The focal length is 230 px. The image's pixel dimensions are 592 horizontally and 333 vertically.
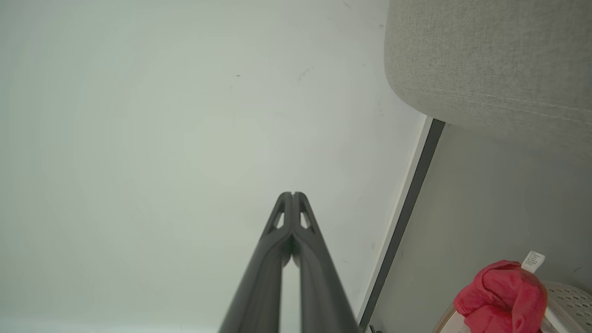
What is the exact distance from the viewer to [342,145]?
2.165 feet

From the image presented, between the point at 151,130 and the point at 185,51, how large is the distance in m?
0.228

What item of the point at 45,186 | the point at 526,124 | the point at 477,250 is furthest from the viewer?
the point at 45,186

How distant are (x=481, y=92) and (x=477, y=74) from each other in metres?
0.015

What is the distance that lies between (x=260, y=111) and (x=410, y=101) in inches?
15.19

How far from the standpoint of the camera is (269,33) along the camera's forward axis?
1.731 feet

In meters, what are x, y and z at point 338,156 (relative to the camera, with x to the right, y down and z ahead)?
(0.138, -0.087, 0.672)

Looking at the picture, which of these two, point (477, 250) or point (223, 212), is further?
point (223, 212)

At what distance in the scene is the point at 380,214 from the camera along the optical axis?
773 millimetres

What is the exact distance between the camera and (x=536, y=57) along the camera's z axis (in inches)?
5.24

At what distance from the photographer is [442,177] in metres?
0.648

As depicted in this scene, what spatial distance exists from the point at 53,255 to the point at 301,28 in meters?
1.092

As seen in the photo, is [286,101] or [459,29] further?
[286,101]

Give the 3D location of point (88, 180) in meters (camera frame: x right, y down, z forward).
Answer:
(-0.607, -0.013, 0.656)

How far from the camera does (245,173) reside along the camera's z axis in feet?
2.232

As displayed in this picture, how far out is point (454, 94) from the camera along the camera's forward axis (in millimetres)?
222

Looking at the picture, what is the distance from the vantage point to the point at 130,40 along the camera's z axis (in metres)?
0.514

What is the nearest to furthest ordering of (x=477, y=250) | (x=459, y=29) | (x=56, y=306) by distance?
(x=459, y=29) < (x=477, y=250) < (x=56, y=306)

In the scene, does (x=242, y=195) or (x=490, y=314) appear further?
(x=242, y=195)

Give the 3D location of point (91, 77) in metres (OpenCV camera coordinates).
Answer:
(-0.499, -0.269, 0.541)

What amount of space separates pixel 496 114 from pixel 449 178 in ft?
1.692

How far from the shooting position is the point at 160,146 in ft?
2.065

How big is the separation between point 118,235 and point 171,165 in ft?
1.104
